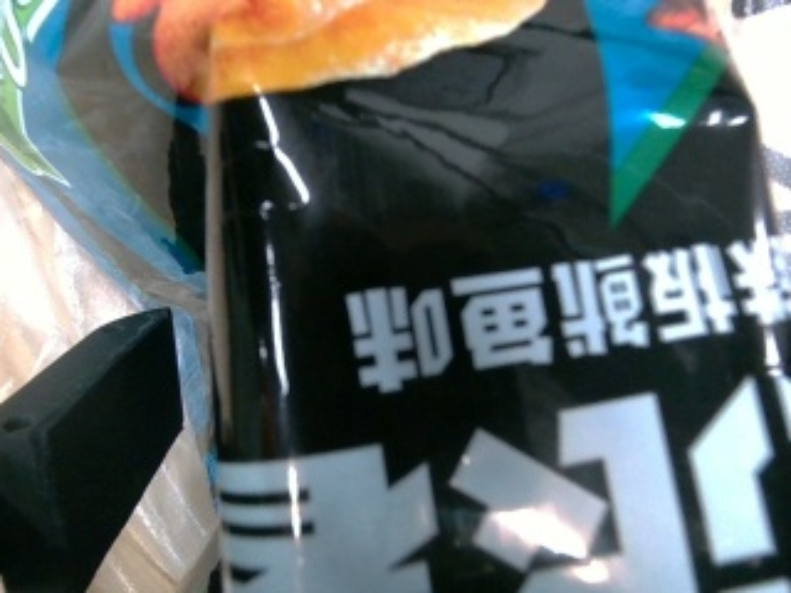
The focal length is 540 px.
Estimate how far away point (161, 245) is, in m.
0.073
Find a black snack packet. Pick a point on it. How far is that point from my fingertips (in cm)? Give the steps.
Where the fingertips would meet: at (411, 337), depth ≈ 11.2 cm
Black snack packet: at (522, 418), depth ≈ 3.5 cm
Ahead = object depth − fingertip depth = 3.5 − 11.2 = -7.7 cm
Right of the fingertips ≈ 0.1 cm
Down from the fingertips ≈ 0.0 cm
Total distance = √(ahead² + right² + down²) = √((-7.7)² + 0.1² + 0.0²) = 7.7 cm
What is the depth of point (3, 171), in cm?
12.2
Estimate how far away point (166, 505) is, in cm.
12.8
